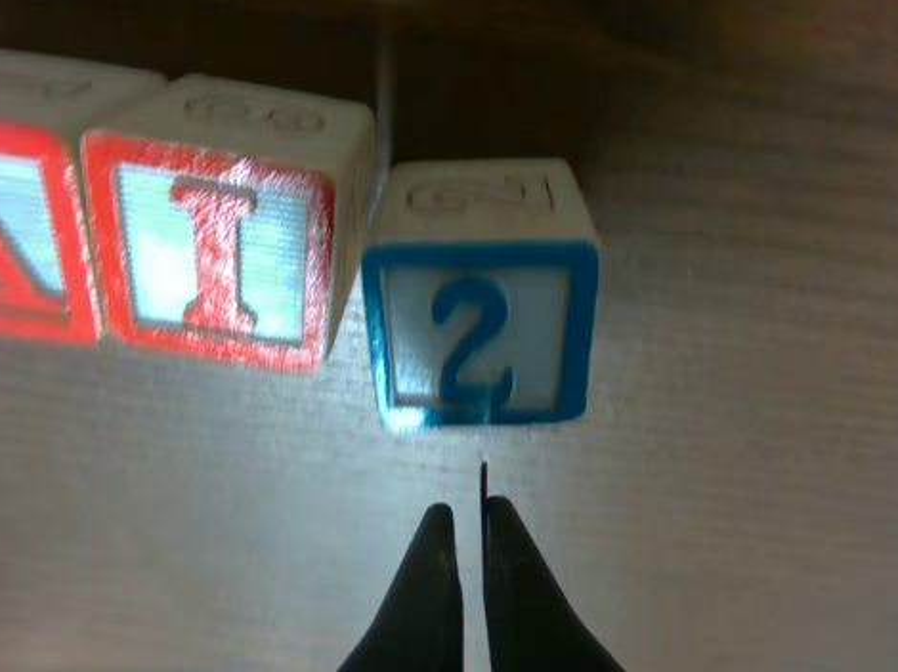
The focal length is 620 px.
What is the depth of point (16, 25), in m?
0.090
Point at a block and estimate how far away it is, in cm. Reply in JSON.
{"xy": [482, 252], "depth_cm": 7.4}
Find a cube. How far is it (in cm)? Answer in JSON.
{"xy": [232, 165], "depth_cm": 6.9}
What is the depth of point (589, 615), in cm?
16.3
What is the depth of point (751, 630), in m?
0.164
